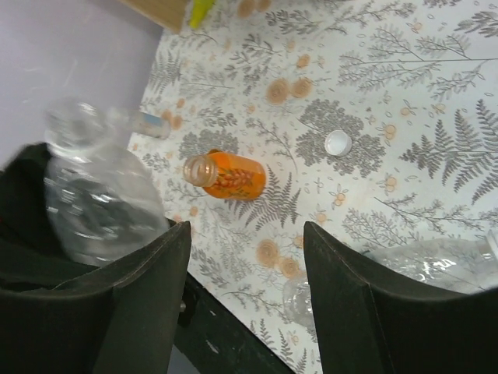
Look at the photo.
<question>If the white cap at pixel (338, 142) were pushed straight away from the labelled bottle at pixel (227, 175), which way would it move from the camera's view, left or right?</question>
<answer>right</answer>
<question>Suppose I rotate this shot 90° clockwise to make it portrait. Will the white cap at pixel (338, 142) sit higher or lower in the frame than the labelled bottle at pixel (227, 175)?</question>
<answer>lower</answer>
